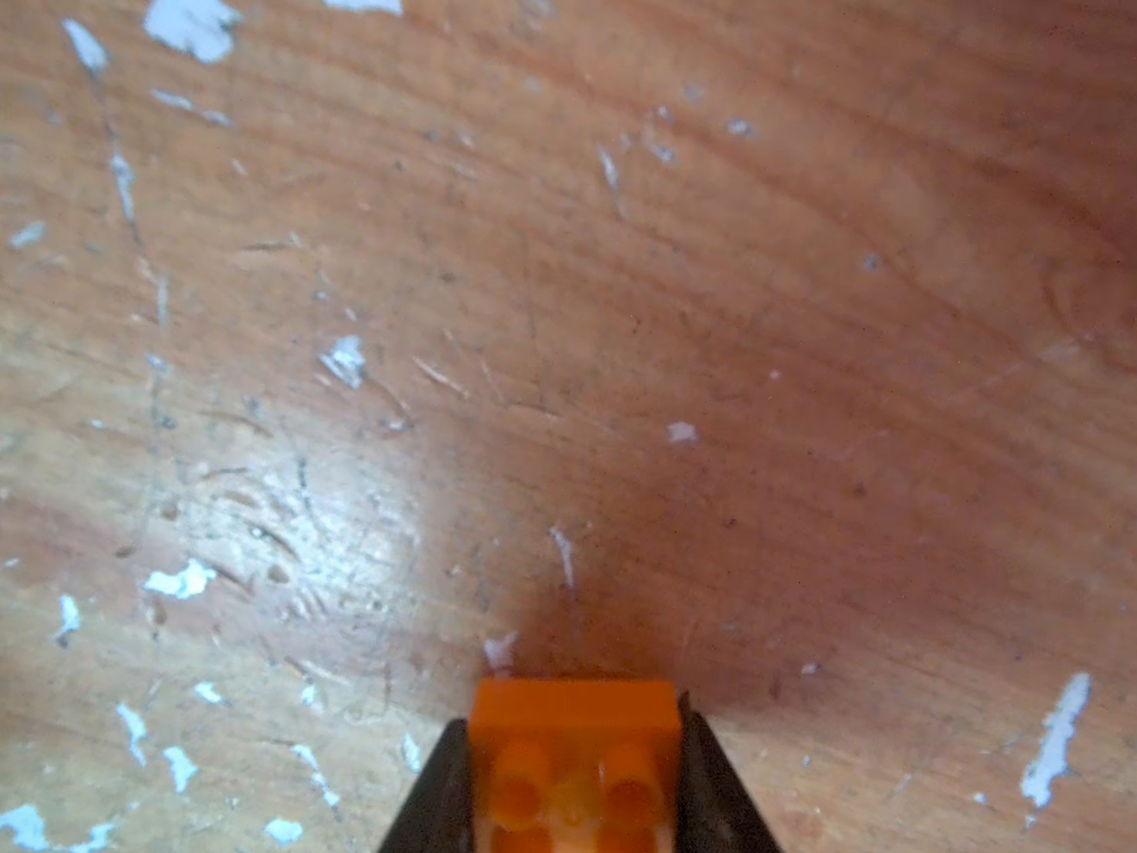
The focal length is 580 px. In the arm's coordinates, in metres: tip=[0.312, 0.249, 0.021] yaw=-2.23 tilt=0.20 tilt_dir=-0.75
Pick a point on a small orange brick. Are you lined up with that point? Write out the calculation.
Small orange brick: pixel (576, 800)
Spot straight below the gripper: (578, 746)
Error right in the picture ≈ -0.001 m
Error up in the picture ≈ 0.001 m
Picture right, in the arm's axes = (cos(yaw), sin(yaw)) = (cos(-2.23), sin(-2.23)) = (-0.612, -0.790)
Picture up, in the arm's axes = (-sin(yaw), cos(yaw)) = (0.790, -0.612)
Move = error right × picture right + error up × picture up = -0.001 × (-0.612, -0.790) + 0.001 × (0.790, -0.612) = (0.001, 0.000) m
Target = tip + move = (0.312, 0.249) + (0.001, 0.000) = (0.313, 0.249) m
Distance to move = √(0.001² + 0.000²) = 0.001 m
Lined up (within 0.02 m)? 0.001 < 0.02, so yes
